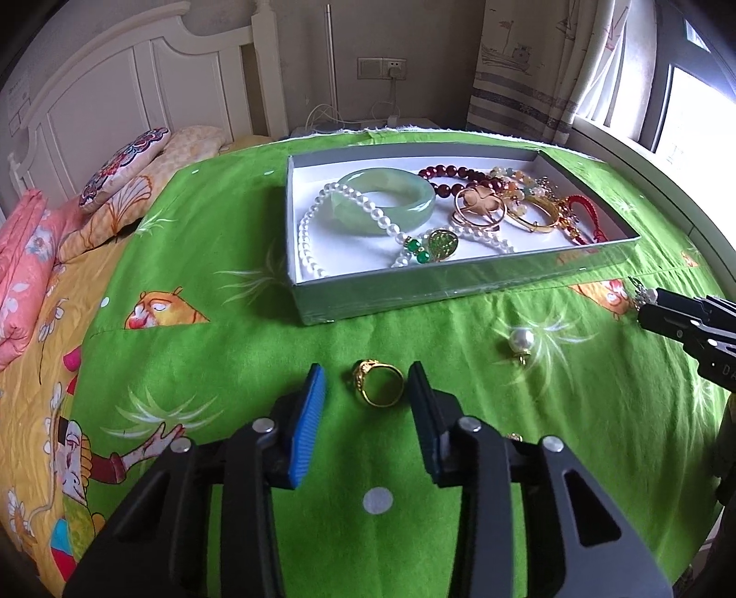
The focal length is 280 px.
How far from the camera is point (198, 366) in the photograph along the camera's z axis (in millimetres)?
131

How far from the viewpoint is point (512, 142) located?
36.0 cm

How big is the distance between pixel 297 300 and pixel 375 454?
77 millimetres

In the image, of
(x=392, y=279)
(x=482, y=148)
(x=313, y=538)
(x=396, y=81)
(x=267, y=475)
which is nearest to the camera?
(x=267, y=475)

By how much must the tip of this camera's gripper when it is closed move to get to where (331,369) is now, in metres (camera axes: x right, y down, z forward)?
(-0.017, -0.003, 0.002)

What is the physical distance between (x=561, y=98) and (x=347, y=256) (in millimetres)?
689

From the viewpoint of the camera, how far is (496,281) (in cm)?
15.2

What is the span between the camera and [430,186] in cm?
20.2

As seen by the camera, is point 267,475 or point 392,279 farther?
point 392,279

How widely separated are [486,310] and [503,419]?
0.064 metres

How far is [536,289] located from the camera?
0.532 feet

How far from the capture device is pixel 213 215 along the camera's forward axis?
22.4 cm

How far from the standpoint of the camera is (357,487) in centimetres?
9.8

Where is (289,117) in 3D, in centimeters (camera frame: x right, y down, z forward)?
(-27.4, -65.7, 82.6)

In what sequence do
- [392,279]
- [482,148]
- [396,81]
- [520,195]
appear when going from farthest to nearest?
[396,81] → [482,148] → [520,195] → [392,279]

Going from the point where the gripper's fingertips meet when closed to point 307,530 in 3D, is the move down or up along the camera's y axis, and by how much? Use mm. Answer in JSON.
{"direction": "down", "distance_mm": 58}

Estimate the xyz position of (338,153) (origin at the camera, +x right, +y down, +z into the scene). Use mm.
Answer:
(-26, -139, 238)

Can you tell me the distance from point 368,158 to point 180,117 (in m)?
0.949

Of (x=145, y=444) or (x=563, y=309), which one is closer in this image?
(x=145, y=444)

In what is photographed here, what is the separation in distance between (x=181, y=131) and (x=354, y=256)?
0.965m

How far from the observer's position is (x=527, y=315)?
5.88 inches

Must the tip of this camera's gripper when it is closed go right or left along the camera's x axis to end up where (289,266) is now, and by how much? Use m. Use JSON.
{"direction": "left", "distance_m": 0.036}

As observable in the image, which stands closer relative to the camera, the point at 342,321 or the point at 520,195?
the point at 342,321

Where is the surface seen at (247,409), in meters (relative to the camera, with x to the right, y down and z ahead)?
(-0.056, 0.050, 0.119)

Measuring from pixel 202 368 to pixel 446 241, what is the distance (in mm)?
165

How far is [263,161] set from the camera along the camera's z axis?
0.974 feet

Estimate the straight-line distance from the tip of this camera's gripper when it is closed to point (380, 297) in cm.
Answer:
3.9
